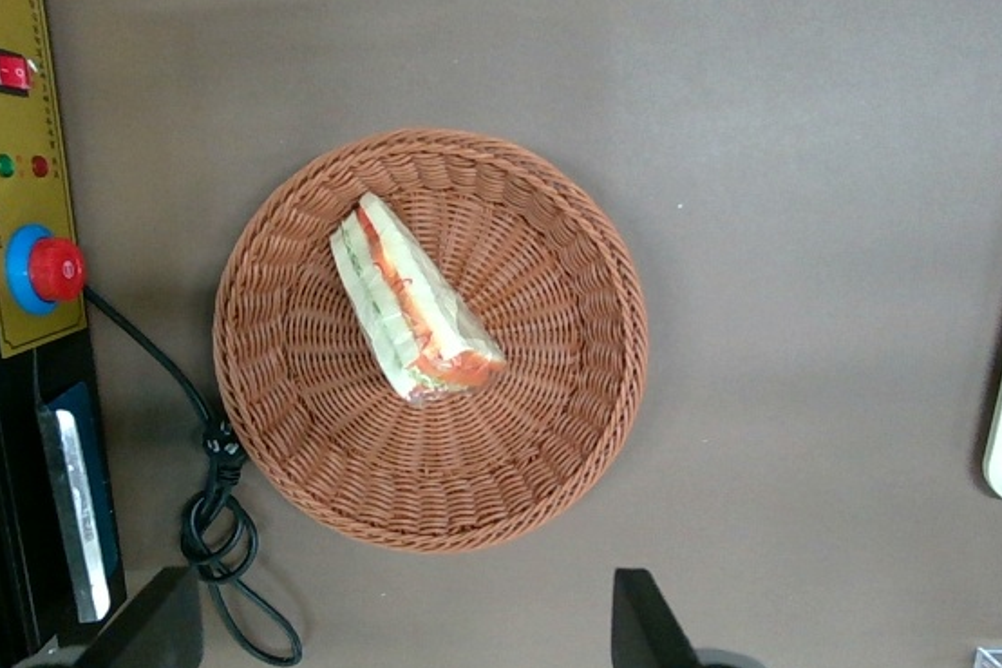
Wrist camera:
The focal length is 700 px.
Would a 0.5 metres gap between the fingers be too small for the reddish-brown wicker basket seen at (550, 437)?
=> no
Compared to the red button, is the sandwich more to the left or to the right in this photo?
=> right
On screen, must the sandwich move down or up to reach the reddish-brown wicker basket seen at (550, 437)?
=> down
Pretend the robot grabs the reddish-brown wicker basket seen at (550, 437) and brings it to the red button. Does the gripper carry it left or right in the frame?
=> left
